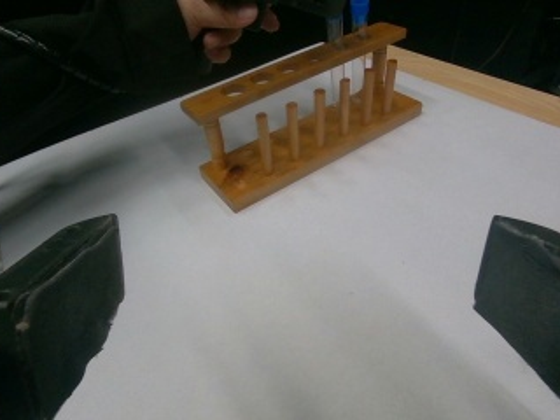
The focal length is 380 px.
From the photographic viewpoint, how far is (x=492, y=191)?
1.075 ft

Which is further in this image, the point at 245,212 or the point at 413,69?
the point at 413,69

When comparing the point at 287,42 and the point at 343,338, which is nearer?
the point at 343,338

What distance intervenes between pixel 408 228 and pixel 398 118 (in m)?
0.148

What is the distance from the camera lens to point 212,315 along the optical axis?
26.2cm

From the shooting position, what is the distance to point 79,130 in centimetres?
48.8

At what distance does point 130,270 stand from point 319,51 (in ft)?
0.860

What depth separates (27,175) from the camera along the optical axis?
1.342 feet

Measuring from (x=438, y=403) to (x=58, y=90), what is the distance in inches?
13.63

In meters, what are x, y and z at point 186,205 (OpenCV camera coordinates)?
(-0.087, -0.004, 0.348)

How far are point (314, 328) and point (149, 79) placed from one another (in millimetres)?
246

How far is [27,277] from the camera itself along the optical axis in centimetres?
6.1

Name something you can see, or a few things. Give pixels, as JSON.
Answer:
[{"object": "rack", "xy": [301, 112]}]

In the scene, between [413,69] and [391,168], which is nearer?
[391,168]

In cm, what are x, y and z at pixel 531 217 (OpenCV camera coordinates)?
(19.3, 0.6, 30.2)

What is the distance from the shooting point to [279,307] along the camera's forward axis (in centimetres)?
26.2

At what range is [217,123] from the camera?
0.324 m

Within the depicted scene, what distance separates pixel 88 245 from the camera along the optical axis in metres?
0.073
